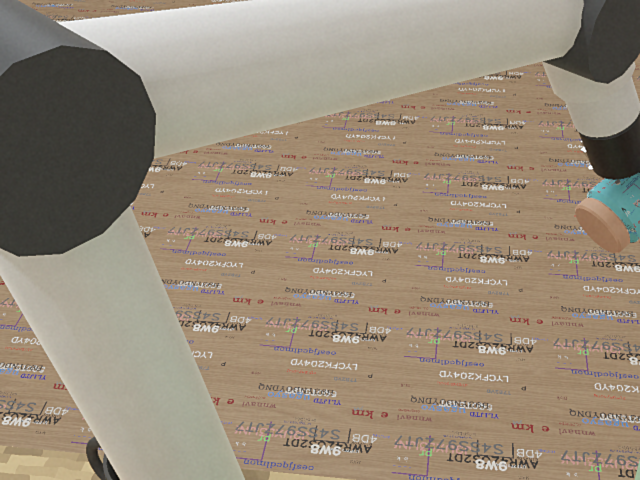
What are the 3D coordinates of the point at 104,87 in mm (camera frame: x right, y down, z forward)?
(-86, -61, 384)

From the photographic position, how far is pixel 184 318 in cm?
234.9

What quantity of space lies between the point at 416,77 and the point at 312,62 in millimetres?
100

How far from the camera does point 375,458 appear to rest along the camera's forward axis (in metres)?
1.979

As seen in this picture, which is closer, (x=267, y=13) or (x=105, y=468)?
(x=267, y=13)

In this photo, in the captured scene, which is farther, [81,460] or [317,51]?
[81,460]

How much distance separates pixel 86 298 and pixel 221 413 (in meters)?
1.685

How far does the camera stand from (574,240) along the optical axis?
2.550m

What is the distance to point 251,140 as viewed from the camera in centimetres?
302.0

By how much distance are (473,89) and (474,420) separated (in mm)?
1500

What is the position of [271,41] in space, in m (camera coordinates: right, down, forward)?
(-0.025, -0.100, 0.484)

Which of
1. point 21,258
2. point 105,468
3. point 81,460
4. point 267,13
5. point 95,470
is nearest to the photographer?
point 21,258

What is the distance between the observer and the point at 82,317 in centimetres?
45.7

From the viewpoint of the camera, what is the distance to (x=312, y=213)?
2689 millimetres

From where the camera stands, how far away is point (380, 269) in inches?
97.55

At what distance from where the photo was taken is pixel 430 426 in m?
2.043

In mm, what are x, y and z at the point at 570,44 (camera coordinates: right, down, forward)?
(187, -146, 716)

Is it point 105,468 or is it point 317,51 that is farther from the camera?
point 105,468

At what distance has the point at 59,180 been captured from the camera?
1.276 ft

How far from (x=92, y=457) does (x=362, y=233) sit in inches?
71.71

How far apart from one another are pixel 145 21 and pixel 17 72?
0.339ft

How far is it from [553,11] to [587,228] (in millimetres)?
299

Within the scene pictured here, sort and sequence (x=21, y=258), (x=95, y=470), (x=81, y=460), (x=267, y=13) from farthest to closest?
(x=81, y=460), (x=95, y=470), (x=267, y=13), (x=21, y=258)
